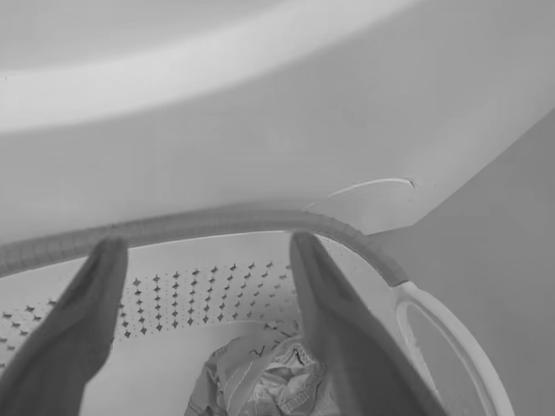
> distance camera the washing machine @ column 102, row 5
~12 centimeters
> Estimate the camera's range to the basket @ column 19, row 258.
~20 centimeters
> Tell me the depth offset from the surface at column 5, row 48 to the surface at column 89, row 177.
~6 centimeters
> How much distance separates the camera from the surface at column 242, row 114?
~17 centimeters
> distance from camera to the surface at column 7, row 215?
~18 centimeters
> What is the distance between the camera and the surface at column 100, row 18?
~13 centimeters
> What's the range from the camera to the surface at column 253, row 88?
~16 centimeters
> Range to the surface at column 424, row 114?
~23 centimeters
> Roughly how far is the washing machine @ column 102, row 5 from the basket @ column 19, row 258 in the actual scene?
~15 centimeters
